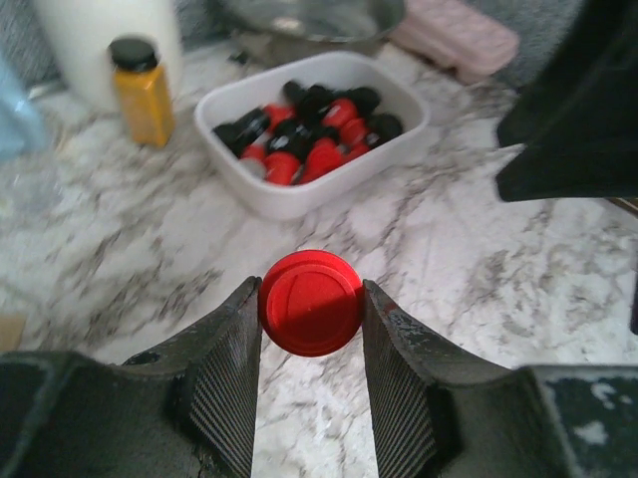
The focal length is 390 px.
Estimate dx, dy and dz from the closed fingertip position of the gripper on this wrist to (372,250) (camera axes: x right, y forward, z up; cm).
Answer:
(6.2, 25.3, 0.8)

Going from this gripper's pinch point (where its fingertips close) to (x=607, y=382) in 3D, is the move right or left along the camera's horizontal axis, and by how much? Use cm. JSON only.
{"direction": "right", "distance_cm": 3.1}

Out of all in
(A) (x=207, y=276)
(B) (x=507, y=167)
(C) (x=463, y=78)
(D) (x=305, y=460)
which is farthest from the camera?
(C) (x=463, y=78)

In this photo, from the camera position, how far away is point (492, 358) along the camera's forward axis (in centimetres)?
35.5

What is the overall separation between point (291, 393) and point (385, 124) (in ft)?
0.927

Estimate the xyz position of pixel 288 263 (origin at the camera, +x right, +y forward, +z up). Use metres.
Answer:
(-0.010, 0.129, -0.008)

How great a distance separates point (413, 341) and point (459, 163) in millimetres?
462

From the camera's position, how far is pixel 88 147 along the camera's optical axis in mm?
421

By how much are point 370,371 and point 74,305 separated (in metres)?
0.300

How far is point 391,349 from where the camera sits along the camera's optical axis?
3.32 inches

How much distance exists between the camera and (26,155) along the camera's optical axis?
357 mm

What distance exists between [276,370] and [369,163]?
0.221 m

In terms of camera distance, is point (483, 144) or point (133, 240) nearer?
point (133, 240)

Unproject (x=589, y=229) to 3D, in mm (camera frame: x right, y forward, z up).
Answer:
(331, 472, 14)

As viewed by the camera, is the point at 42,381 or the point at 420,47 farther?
the point at 420,47

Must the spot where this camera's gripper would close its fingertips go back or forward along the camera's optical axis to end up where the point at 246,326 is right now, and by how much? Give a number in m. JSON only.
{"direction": "back", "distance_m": 0.043}

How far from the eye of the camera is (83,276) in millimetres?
338

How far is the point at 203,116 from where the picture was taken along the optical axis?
0.387 metres

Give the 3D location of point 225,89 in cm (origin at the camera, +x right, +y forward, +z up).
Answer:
(-9.8, 40.9, 16.0)

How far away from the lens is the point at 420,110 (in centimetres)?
45.1

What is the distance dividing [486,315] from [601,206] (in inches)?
10.33

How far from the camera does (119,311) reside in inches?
12.83

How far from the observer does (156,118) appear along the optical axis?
0.402 metres

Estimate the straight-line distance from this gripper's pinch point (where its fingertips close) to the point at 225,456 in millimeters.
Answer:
73

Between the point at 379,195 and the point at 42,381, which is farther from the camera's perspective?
the point at 379,195

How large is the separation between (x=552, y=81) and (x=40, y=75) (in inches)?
22.39

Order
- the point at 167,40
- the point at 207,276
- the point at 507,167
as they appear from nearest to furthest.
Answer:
the point at 507,167 < the point at 207,276 < the point at 167,40
